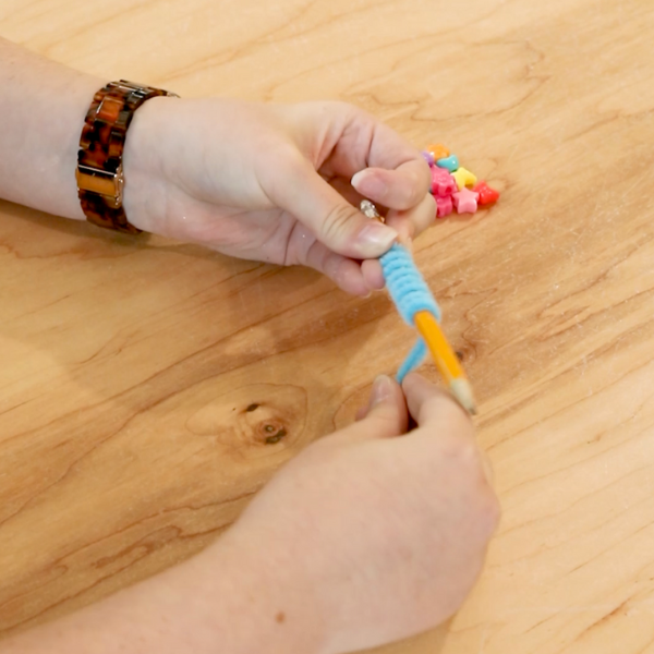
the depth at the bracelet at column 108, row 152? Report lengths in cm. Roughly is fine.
It's about 51 cm away.
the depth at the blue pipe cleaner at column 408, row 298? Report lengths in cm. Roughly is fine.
It's about 45 cm away.
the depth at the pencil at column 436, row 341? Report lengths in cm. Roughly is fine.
It's about 44 cm away.
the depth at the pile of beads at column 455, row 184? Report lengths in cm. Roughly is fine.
It's about 54 cm away.
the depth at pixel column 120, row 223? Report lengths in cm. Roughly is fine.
It's about 52 cm away.
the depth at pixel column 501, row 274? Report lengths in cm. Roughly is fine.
It's about 52 cm away.
